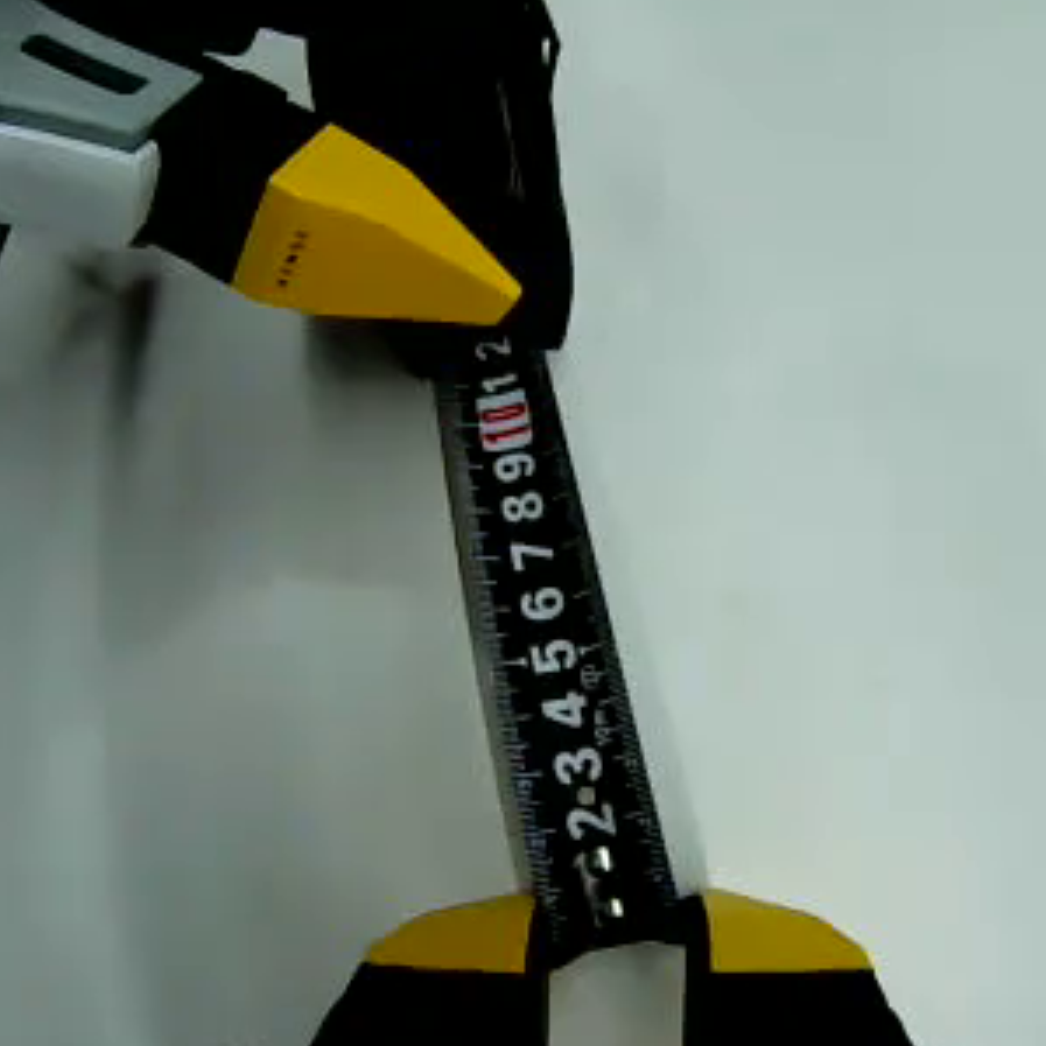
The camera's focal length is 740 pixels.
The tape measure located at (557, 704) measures 0.023m across.
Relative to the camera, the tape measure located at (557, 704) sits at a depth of 0.116m.
